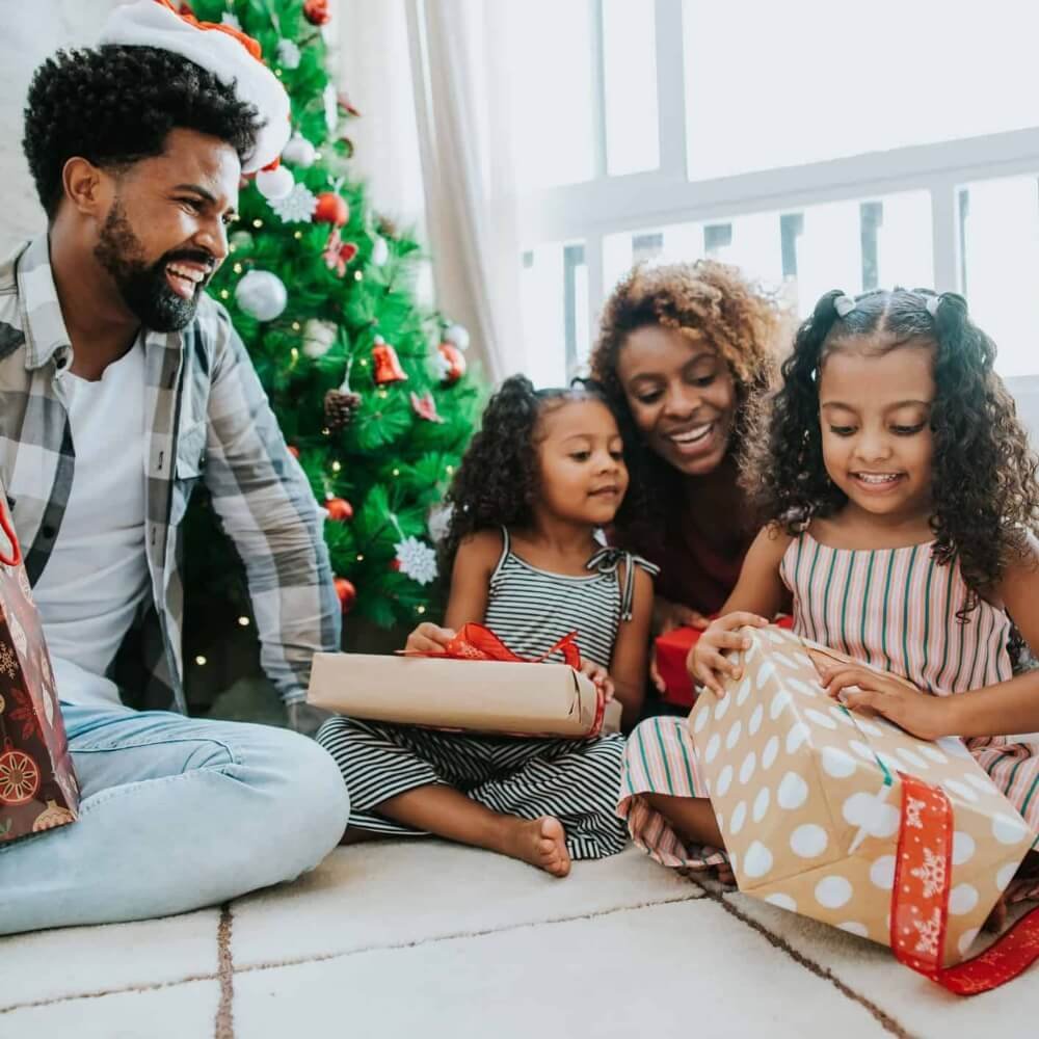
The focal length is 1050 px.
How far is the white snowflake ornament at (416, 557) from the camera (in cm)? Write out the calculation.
Opposite edges: (416, 538), (416, 582)
Actual span ≈ 7.9 cm
Apparent span = 582 - 538 = 44 px
Distance = focal length * actual span / apparent span = 1050 * 7.9 / 44 = 188.5 cm
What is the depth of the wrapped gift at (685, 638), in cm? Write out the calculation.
Opposite edges: (670, 707), (785, 615)
Actual span ≈ 23.1 cm
Apparent span = sqrt((785 - 670)^2 + (707 - 615)^2) = 147 px
Distance = focal length * actual span / apparent span = 1050 * 23.1 / 147 = 165.0 cm
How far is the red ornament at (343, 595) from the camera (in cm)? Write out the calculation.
Opposite edges: (336, 577), (347, 612)
Actual span ≈ 6.5 cm
Apparent span = sqrt((347 - 336)^2 + (612 - 577)^2) = 37 px
Distance = focal length * actual span / apparent span = 1050 * 6.5 / 37 = 184.5 cm
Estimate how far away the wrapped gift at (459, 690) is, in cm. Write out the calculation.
Opposite edges: (309, 675), (613, 701)
Actual span ≈ 39.0 cm
Apparent span = sqrt((613 - 309)^2 + (701 - 675)^2) = 305 px
Distance = focal length * actual span / apparent span = 1050 * 39.0 / 305 = 134.3 cm
